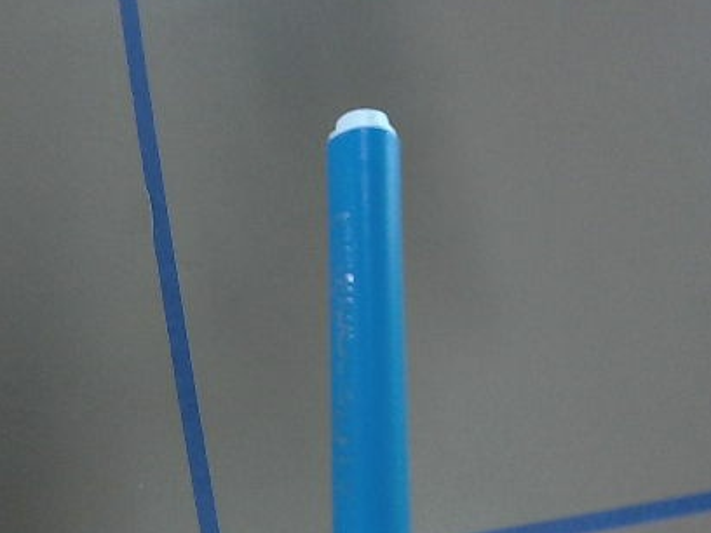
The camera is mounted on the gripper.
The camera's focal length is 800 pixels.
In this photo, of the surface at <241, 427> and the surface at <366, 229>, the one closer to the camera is the surface at <366, 229>.
